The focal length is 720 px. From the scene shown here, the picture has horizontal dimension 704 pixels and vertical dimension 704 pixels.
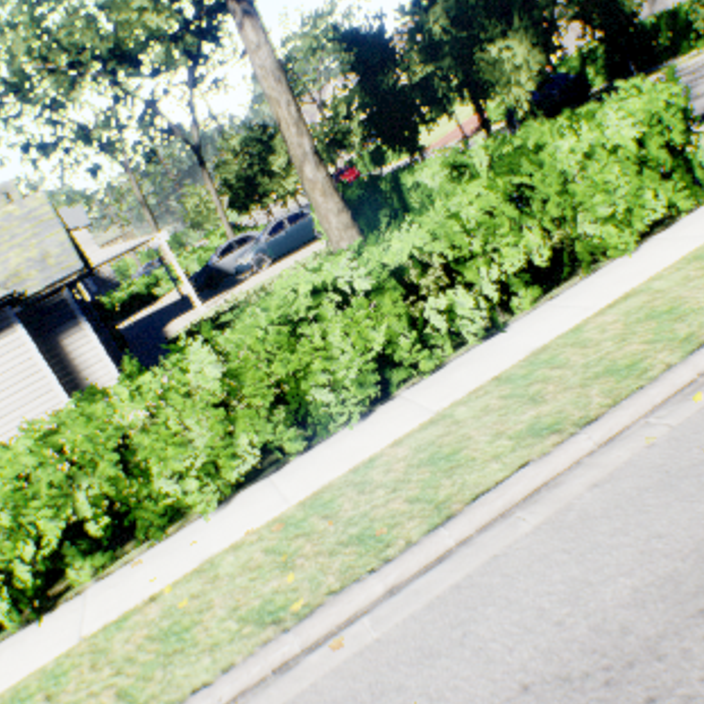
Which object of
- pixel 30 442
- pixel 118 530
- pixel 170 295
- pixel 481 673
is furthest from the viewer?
pixel 170 295

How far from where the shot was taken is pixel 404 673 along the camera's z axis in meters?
4.48

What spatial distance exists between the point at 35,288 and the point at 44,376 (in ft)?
6.41

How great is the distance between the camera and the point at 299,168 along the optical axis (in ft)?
48.3

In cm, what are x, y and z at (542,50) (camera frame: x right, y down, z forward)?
(447, -707, 1664)

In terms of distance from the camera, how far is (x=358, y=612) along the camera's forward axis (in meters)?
5.25

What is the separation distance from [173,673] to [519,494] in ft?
9.58

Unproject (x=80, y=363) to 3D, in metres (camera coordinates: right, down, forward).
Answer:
(-6.25, 0.23, 16.87)

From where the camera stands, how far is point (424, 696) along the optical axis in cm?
422

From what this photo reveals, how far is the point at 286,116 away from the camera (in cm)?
1436

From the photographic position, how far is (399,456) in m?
7.05

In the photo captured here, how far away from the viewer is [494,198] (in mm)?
8822

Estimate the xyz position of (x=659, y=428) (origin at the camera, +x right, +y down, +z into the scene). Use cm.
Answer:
(236, 58, 552)

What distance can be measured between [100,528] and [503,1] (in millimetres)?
14464

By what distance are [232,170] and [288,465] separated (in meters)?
41.1

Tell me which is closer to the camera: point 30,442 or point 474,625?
point 474,625

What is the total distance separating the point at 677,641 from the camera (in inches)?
145

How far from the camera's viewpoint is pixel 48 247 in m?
16.7

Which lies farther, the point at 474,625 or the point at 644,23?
the point at 644,23

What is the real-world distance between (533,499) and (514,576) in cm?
85

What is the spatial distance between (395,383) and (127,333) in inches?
1085

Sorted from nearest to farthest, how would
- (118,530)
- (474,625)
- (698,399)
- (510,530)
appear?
(474,625)
(510,530)
(698,399)
(118,530)

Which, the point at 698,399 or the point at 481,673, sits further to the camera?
the point at 698,399
